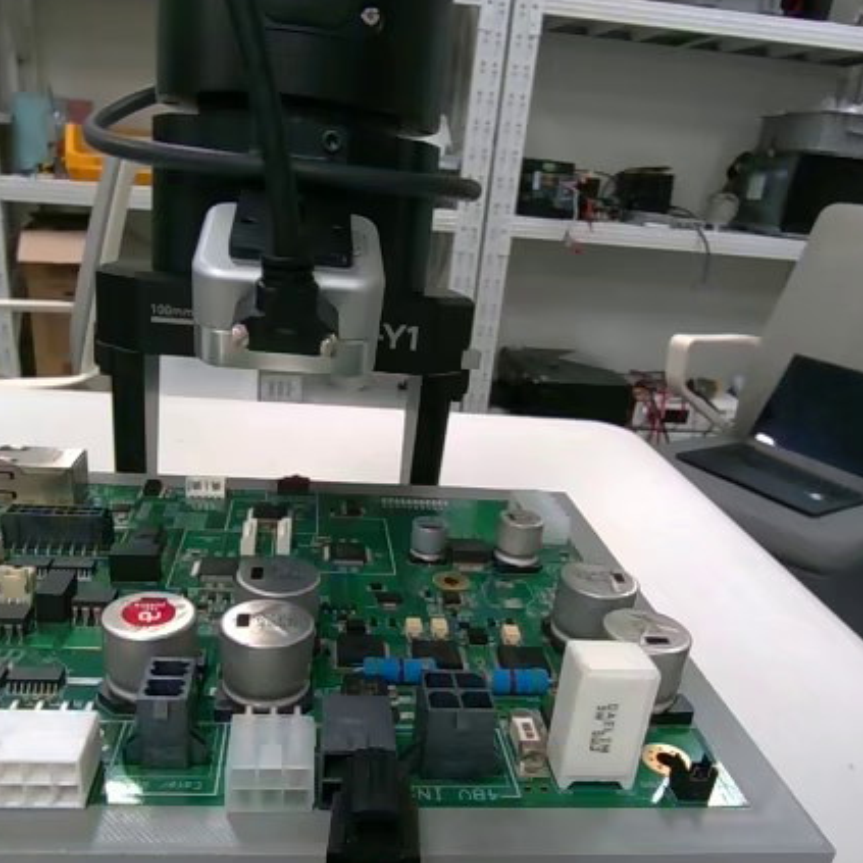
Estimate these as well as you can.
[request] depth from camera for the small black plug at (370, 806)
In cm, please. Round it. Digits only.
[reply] 11
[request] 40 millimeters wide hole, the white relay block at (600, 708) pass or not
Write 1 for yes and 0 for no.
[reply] 1
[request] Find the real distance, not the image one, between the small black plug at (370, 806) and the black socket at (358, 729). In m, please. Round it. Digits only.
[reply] 0.02
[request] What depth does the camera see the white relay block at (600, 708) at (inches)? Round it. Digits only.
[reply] 5
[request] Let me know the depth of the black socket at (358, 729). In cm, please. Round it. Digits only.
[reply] 14
